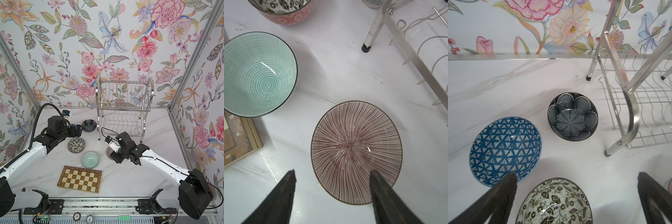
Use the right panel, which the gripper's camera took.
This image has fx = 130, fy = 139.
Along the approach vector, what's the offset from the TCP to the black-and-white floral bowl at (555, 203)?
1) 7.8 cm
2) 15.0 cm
1
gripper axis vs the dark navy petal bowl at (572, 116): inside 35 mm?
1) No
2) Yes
1
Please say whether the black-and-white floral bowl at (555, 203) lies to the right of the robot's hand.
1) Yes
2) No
2
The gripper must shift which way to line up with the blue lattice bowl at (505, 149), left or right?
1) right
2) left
2
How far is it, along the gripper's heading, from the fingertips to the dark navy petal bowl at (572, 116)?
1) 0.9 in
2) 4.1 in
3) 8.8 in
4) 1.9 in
3
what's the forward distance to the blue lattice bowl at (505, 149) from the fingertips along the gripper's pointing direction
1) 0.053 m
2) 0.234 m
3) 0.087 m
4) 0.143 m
4
